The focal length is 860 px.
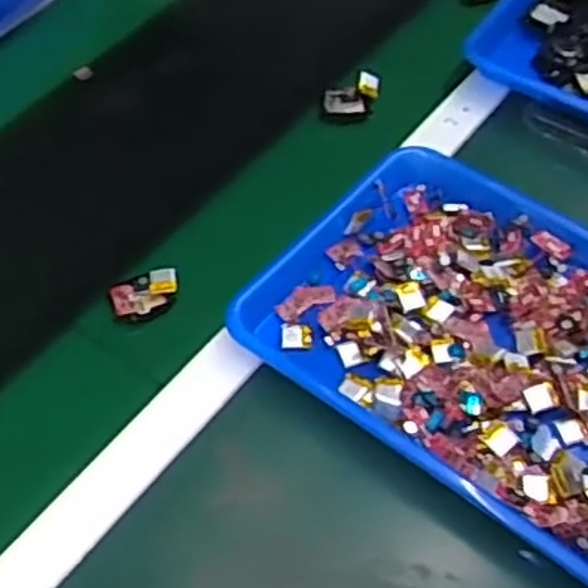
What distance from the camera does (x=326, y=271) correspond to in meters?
0.654

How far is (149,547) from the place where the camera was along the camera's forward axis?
0.523 m

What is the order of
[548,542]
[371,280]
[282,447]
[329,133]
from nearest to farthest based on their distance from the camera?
[548,542] → [282,447] → [371,280] → [329,133]

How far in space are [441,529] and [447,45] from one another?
456 millimetres

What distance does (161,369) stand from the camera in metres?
0.600

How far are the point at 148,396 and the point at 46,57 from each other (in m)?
0.401

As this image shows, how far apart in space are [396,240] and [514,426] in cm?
17.1

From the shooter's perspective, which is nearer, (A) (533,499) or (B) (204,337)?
(A) (533,499)

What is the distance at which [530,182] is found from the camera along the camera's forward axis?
32.43 inches

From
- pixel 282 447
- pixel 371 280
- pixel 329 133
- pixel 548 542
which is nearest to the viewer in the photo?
pixel 548 542

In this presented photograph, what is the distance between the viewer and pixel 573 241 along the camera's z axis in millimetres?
661

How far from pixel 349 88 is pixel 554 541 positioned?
445 millimetres

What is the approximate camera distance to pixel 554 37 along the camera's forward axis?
82.5 centimetres

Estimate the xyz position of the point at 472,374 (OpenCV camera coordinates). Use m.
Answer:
(0.122, 0.056, 0.591)

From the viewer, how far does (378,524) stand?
54.3 centimetres

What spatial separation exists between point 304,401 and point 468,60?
38.4cm

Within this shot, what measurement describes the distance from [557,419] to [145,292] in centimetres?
30.8

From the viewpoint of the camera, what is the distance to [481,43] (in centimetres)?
80.1

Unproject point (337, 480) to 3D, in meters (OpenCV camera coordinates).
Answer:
(0.028, 0.121, 0.555)

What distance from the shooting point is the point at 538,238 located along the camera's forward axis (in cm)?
67.0

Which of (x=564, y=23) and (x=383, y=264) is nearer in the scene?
(x=383, y=264)

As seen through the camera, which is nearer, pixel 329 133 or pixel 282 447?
pixel 282 447

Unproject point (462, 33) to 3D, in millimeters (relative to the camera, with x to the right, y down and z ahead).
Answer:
(151, -233, 804)
